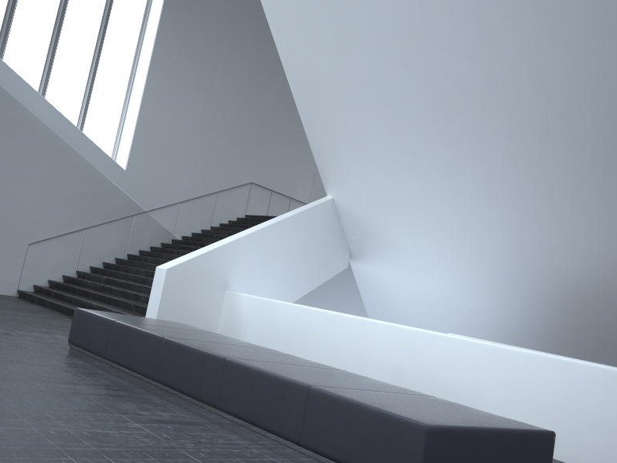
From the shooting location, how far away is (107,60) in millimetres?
18957

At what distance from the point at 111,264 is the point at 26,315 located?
18.6ft

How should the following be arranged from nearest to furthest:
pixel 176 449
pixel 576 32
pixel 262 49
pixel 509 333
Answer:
pixel 176 449, pixel 576 32, pixel 509 333, pixel 262 49

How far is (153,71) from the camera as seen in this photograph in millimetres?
19511

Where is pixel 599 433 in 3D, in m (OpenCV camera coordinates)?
(3.02, 2.09, 7.29)

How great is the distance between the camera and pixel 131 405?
6.22 meters

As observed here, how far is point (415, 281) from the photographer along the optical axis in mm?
16227

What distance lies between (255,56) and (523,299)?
13438 millimetres

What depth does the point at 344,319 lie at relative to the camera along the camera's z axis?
10606 millimetres

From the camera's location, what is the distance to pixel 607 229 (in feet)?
32.5

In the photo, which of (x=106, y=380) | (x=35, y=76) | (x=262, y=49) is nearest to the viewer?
(x=106, y=380)

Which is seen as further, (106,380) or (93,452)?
(106,380)

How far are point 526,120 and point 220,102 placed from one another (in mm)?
13594

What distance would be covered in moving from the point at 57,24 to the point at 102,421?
14.6 metres

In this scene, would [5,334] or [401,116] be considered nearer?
[5,334]

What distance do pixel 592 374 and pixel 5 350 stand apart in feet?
21.2

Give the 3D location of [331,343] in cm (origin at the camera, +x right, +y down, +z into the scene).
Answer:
(36, 170, 1071)

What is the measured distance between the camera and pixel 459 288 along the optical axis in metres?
14.7

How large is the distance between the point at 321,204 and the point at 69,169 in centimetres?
648

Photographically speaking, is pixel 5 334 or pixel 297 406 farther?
pixel 5 334

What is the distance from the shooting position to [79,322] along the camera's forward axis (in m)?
8.58

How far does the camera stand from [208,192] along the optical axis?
71.4 feet

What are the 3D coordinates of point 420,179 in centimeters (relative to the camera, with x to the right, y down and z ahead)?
(209, -97, 1306)
